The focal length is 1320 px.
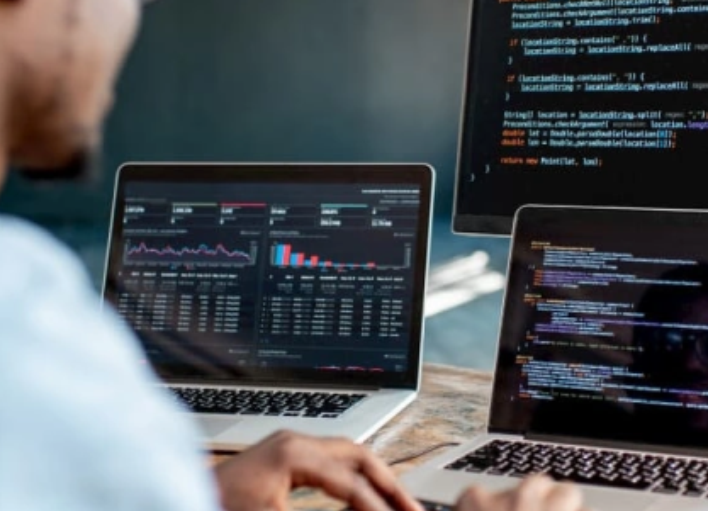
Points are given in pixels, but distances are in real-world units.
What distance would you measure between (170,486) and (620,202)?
944 millimetres

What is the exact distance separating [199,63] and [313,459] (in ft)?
25.7

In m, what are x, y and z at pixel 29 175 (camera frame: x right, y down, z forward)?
(-0.19, -0.05, 0.82)

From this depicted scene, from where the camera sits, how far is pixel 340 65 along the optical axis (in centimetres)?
868

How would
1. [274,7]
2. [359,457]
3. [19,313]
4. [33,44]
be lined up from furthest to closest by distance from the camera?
1. [274,7]
2. [359,457]
3. [33,44]
4. [19,313]

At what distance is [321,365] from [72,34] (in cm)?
85

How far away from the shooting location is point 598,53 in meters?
1.39

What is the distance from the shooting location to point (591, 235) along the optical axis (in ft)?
4.25

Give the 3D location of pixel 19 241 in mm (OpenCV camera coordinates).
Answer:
(-140, -6, 574)

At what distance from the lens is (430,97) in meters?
8.72

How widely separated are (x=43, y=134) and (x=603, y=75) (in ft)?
2.53

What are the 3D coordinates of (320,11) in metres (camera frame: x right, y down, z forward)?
(-0.22, -1.59, 8.64)

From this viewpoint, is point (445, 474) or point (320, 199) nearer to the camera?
point (445, 474)

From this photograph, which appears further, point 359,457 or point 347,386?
point 347,386

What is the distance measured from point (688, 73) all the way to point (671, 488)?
0.45 m

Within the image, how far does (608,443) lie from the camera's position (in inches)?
48.7

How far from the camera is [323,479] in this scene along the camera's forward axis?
1074mm

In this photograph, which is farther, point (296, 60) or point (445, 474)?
point (296, 60)

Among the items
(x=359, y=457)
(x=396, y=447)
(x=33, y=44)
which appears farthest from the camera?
(x=396, y=447)

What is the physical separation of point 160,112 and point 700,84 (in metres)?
7.65

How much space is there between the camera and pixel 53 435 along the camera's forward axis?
50 centimetres

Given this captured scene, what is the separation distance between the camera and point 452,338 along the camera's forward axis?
5.35 metres

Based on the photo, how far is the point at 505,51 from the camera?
4.77 feet
